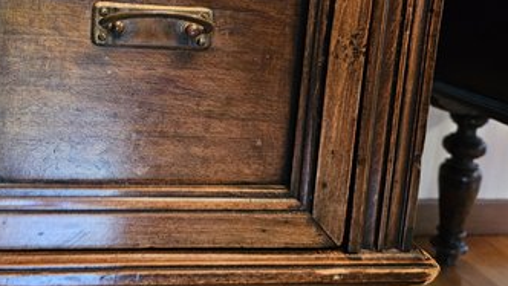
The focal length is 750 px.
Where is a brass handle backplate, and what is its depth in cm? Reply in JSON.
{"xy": [152, 26], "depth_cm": 54.8}
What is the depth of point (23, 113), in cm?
54.9
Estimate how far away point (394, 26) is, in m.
0.56
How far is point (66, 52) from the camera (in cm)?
54.4
